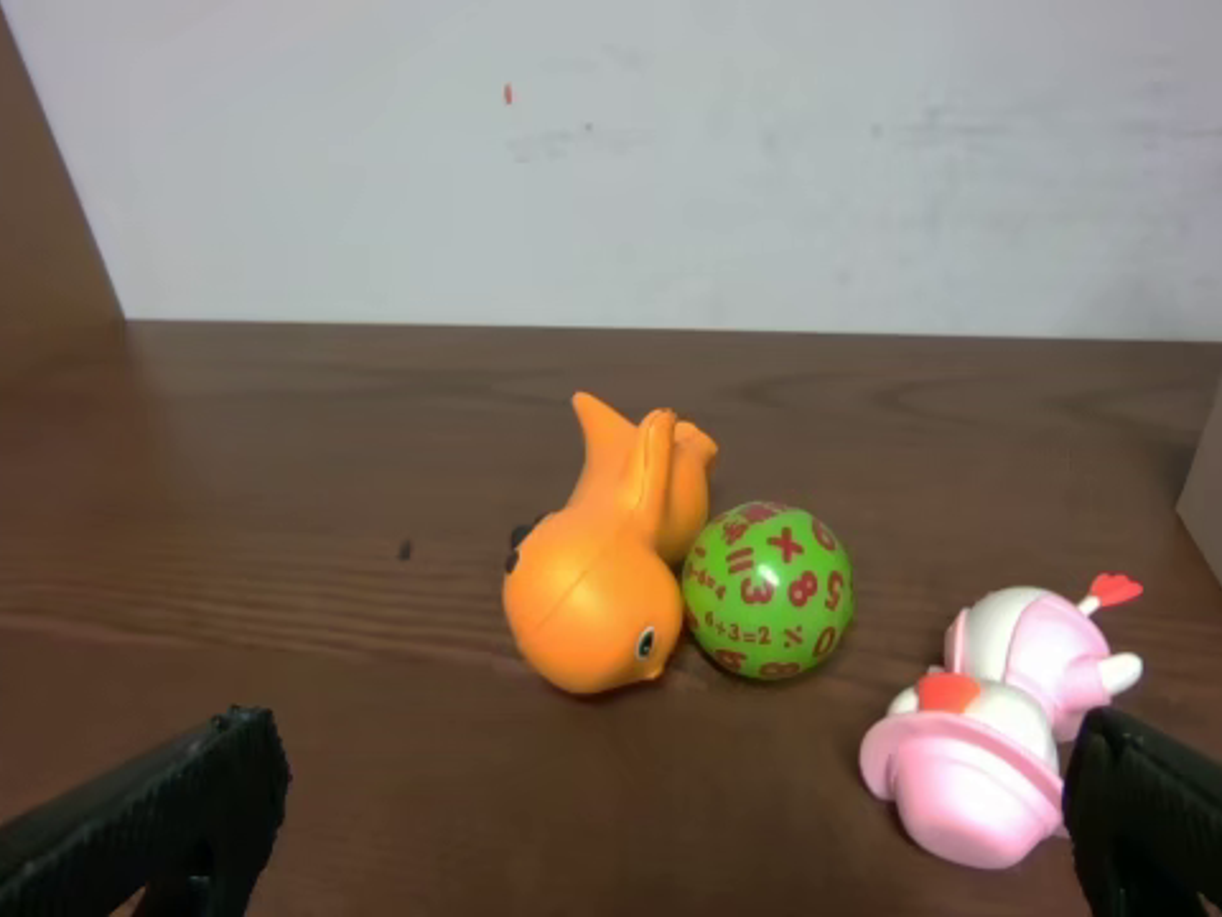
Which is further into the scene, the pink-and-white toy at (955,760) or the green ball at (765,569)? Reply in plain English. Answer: From the camera's viewpoint, the farther of the pink-and-white toy at (955,760) and the green ball at (765,569) is the green ball.
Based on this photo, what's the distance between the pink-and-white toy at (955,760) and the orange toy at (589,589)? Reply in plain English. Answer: A string stretched from the pink-and-white toy at (955,760) to the orange toy at (589,589) would measure 13.1 centimetres.
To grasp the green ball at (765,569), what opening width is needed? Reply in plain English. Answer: A grasp on the green ball at (765,569) requires a jaw opening of about 6.2 centimetres.
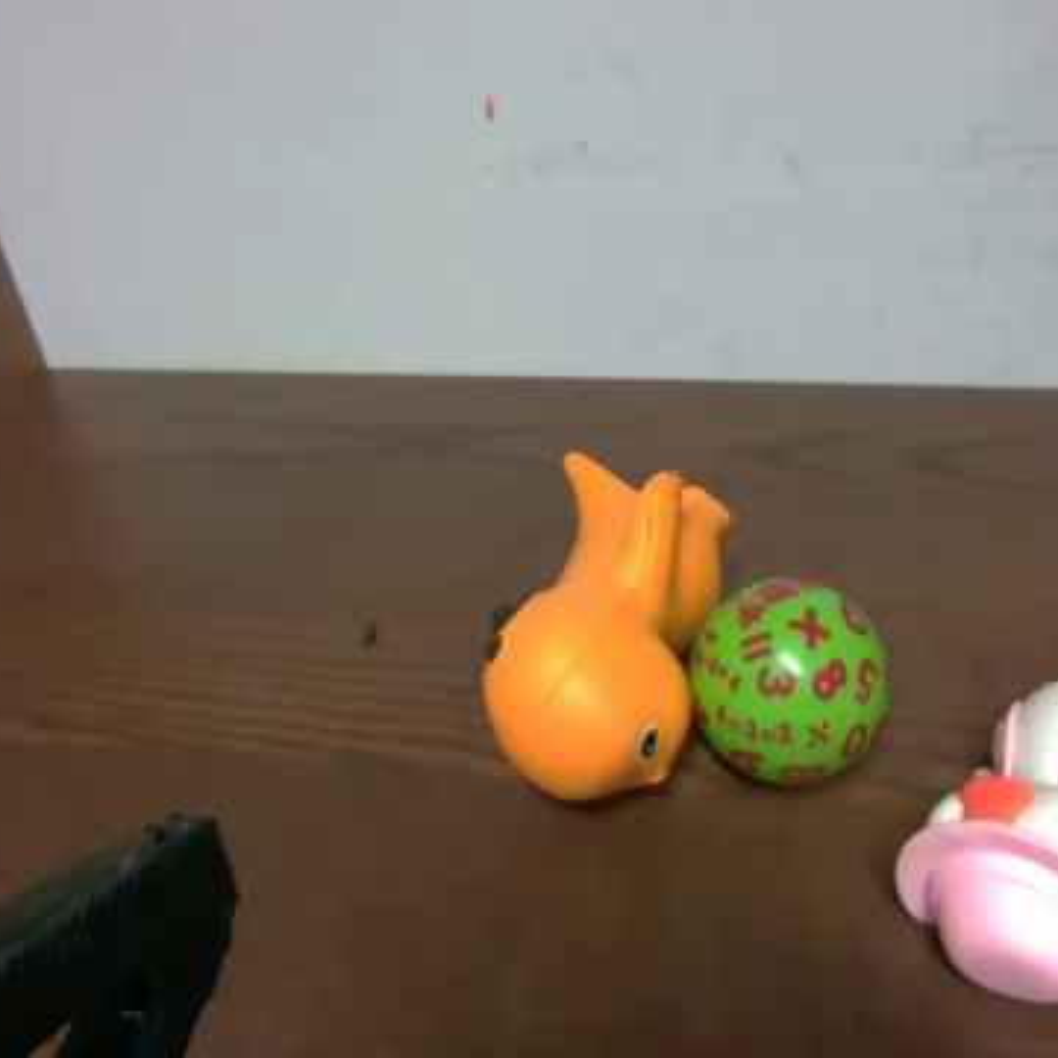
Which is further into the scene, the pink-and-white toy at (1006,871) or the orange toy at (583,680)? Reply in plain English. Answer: From the camera's viewpoint, the farther of the pink-and-white toy at (1006,871) and the orange toy at (583,680) is the orange toy.
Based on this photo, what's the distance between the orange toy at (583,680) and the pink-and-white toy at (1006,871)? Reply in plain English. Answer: A string stretched from the orange toy at (583,680) to the pink-and-white toy at (1006,871) would measure 13.1 centimetres.
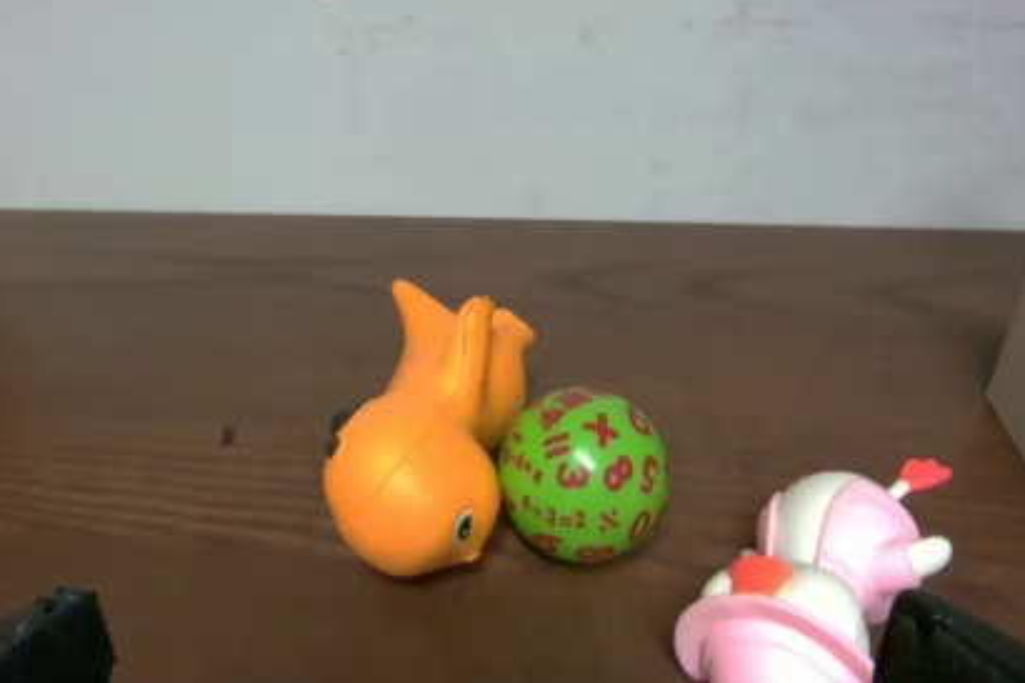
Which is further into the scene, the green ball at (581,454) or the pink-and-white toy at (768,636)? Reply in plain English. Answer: From the camera's viewpoint, the farther of the green ball at (581,454) and the pink-and-white toy at (768,636) is the green ball.
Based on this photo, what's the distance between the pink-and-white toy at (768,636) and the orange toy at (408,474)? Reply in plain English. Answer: A string stretched from the pink-and-white toy at (768,636) to the orange toy at (408,474) would measure 13.0 centimetres.
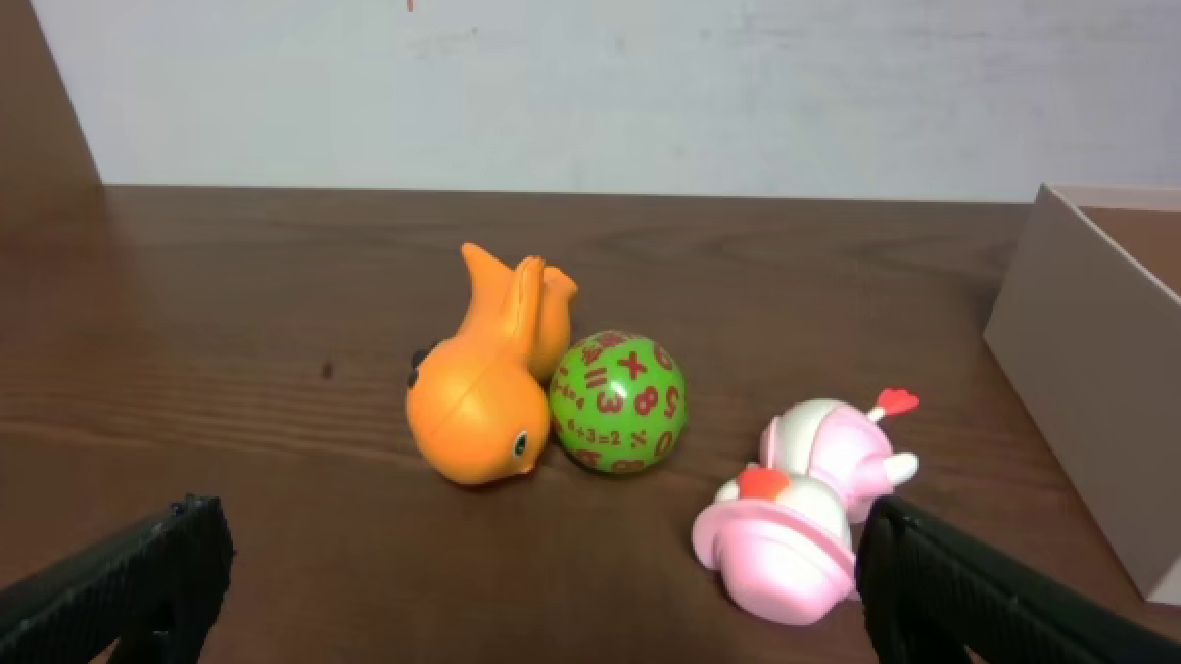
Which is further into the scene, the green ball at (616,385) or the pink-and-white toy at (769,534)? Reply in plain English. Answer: From the camera's viewpoint, the farther of the green ball at (616,385) and the pink-and-white toy at (769,534) is the green ball.
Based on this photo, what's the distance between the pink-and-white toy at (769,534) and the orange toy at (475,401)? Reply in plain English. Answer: A string stretched from the pink-and-white toy at (769,534) to the orange toy at (475,401) would measure 13.1 centimetres.
